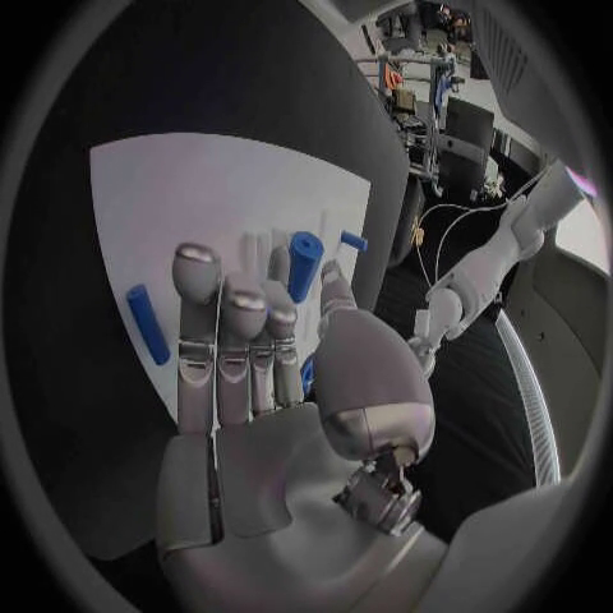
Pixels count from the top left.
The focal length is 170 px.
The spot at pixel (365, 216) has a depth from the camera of 332 mm.
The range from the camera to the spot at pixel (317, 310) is 296 mm.
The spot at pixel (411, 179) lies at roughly 1065 mm from the camera.
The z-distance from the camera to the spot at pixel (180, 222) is 98 mm.
